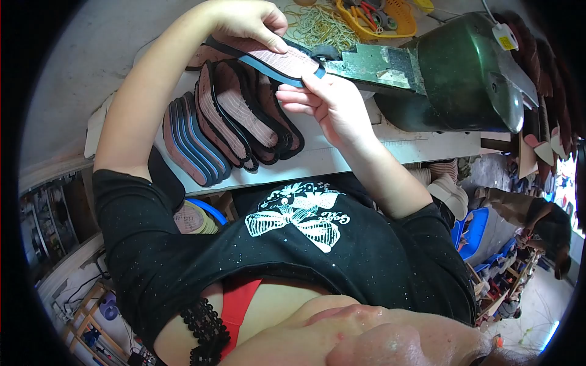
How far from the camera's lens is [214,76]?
0.29 m

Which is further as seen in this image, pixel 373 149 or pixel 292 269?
pixel 373 149

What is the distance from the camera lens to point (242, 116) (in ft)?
1.03

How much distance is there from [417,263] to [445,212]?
829 mm

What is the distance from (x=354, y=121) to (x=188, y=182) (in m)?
0.41

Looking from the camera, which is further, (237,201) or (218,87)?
(237,201)

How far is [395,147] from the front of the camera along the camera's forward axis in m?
0.44

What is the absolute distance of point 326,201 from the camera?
0.30 metres

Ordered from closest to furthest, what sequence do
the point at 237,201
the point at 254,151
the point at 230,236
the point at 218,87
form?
the point at 230,236
the point at 218,87
the point at 254,151
the point at 237,201

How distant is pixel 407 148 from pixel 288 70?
382 millimetres

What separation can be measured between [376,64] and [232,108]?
258 mm

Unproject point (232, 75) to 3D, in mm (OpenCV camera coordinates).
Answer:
(-134, -208, 280)

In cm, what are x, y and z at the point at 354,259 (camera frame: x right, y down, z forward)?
(5.7, 8.0, 19.7)

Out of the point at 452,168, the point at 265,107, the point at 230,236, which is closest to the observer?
the point at 230,236

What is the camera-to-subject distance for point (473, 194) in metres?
1.20

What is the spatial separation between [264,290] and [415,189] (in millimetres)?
275

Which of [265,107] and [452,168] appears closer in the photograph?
[265,107]

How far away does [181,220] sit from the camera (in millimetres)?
395

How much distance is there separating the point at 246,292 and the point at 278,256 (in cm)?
5.7

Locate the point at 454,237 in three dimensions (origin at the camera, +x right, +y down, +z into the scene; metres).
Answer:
(1.274, 0.419, 1.164)

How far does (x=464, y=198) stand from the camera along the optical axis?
0.70 meters

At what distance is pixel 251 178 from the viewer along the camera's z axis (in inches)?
16.85

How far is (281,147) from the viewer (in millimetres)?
352
